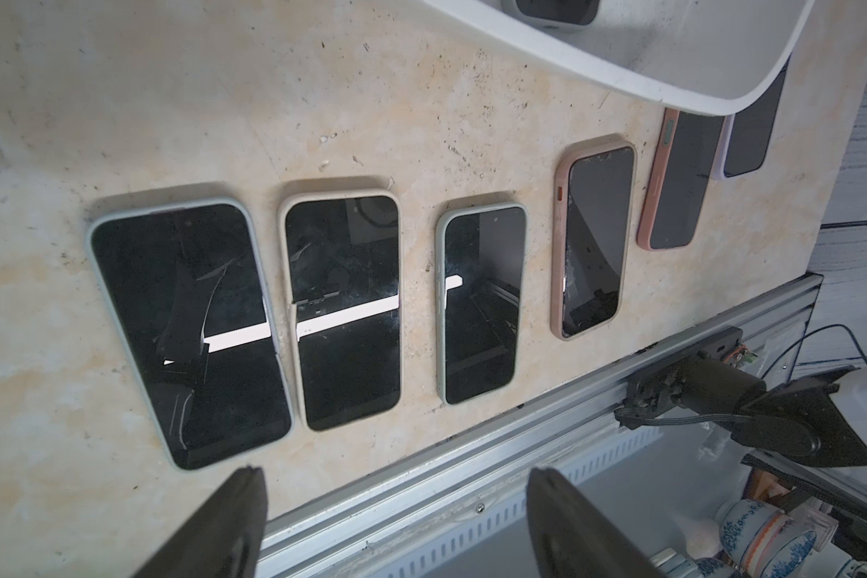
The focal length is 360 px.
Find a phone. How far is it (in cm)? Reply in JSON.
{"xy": [597, 165], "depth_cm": 27.8}
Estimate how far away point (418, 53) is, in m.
0.21
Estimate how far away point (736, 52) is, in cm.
22.8
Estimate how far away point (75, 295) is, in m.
0.18
